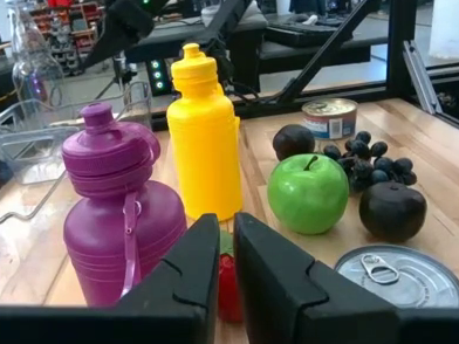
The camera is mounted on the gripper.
Question: What's the as-the-crow-flies distance from the green apple at <309, 190> to the purple bottle at <124, 225>? (in millimeters) Roughly is fine.
Answer: 219mm

Question: Let me know whether the green apple exceeds 130mm in width.
Answer: nope

Question: Estimate the yellow bottle at <203, 121>'s real width, not how big it looks in the image. (in millimeters) Roughly is fine.
Answer: 74mm

Question: Which one is farther, camera-wise: the purple bottle at <124, 225> or the yellow bottle at <203, 121>?
Answer: the yellow bottle

Question: Determine the length of the yellow bottle at <203, 121>. (in millimeters) Roughly is fine.
Answer: 194mm

